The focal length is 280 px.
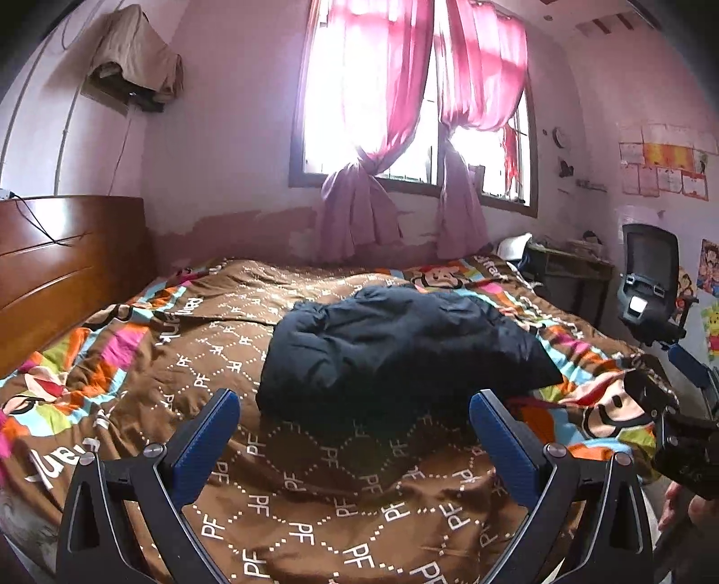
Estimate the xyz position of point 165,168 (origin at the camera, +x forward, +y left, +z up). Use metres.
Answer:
(1.142, 1.077, 0.817)

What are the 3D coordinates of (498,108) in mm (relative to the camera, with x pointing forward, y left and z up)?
(1259, -942, 1341)

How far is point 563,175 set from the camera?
62.27 inches

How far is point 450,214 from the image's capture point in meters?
1.492

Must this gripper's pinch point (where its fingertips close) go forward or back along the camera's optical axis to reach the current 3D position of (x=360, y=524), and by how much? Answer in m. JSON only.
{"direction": "forward", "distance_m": 0.106}

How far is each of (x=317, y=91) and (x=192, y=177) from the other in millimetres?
856

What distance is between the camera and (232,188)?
4.219ft

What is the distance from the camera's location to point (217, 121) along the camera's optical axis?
112.3 centimetres

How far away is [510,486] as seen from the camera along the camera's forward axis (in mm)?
71

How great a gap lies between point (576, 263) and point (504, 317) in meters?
1.573

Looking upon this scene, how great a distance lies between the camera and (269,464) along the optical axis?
0.312 meters

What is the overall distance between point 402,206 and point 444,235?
30.1 centimetres

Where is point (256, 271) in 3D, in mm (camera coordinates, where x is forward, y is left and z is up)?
(1094, 410, 171)

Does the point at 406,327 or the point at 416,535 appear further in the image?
the point at 406,327

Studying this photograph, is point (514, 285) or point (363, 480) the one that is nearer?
point (363, 480)

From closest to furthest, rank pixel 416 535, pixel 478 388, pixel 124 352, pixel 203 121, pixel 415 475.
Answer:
pixel 416 535
pixel 415 475
pixel 478 388
pixel 124 352
pixel 203 121

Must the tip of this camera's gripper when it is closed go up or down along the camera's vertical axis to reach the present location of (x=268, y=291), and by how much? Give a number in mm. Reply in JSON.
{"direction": "up", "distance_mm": 100}

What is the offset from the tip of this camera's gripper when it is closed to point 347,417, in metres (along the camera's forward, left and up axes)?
(0.270, 0.011, -0.126)

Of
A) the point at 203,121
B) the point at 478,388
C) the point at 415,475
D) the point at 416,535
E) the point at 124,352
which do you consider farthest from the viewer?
the point at 203,121

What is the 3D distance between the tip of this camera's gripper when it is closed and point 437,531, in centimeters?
20.0

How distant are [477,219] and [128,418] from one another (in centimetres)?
180.8

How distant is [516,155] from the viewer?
1506 mm

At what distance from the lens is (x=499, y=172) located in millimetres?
1568

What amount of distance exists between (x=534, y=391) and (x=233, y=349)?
0.598m

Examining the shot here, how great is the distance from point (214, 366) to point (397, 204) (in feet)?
4.451

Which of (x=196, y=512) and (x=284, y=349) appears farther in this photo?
(x=284, y=349)

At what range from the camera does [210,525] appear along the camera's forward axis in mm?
205
